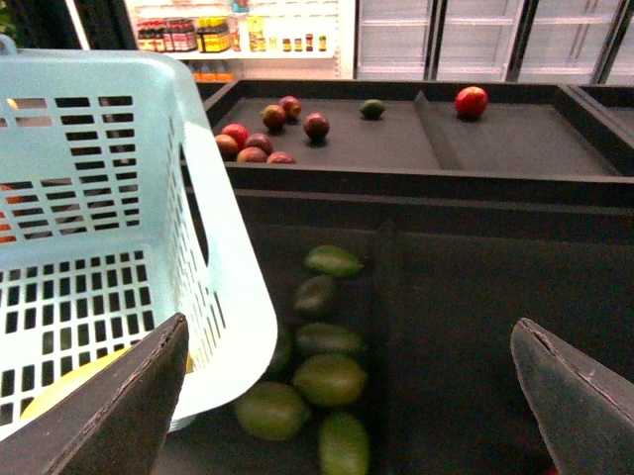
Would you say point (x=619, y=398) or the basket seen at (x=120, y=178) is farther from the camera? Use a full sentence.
Comparing point (x=619, y=398) with the basket seen at (x=120, y=178), the object at greater depth is the basket seen at (x=120, y=178).
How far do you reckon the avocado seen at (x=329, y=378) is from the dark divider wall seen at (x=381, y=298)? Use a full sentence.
The direct distance between the avocado seen at (x=329, y=378) and the dark divider wall seen at (x=381, y=298) works out to 20.6 cm.
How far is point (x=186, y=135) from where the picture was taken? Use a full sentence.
Point (x=186, y=135) lies at roughly 26.8 cm from the camera.
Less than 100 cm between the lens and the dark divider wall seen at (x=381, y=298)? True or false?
true
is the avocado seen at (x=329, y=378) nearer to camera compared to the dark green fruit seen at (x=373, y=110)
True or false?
true
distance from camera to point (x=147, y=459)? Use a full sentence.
From the lens, point (x=147, y=459) is about 8.2 cm away.
